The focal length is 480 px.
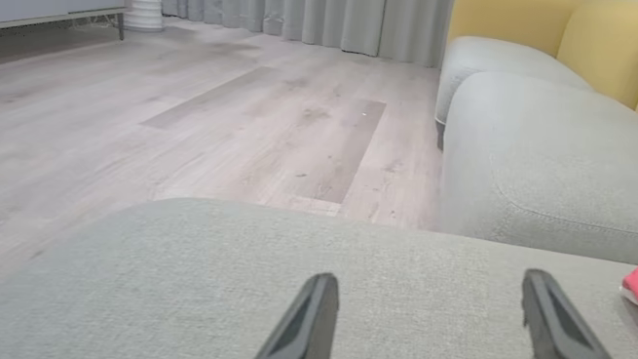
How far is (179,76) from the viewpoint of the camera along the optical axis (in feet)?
7.88

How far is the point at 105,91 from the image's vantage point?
204.6 cm

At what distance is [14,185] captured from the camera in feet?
4.18

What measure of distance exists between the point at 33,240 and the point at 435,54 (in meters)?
3.14

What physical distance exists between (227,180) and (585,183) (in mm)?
974

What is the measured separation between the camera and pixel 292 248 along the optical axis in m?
0.39

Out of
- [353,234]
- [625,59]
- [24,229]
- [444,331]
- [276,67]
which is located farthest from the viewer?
[276,67]

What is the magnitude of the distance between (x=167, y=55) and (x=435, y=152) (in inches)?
64.03

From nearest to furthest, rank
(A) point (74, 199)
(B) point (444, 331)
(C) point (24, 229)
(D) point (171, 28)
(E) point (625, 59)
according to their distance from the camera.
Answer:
(B) point (444, 331)
(C) point (24, 229)
(A) point (74, 199)
(E) point (625, 59)
(D) point (171, 28)

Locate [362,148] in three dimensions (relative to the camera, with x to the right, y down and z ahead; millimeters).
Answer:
(161, -110, 1765)

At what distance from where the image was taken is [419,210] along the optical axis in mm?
1339

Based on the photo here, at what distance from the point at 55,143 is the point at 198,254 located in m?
1.32

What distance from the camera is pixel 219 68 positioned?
2628mm

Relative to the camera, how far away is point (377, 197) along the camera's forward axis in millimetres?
1385

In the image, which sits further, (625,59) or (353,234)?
(625,59)

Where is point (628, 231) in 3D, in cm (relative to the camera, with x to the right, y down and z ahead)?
(42.4, 6.6, 58.5)

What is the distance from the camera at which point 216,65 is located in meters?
2.70

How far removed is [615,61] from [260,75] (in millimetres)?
1683

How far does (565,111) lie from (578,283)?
845 millimetres

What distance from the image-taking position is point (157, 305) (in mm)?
322

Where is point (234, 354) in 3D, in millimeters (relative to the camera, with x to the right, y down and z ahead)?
(-48, 99, 276)

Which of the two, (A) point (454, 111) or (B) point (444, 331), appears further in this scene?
(A) point (454, 111)

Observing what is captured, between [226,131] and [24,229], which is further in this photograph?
[226,131]
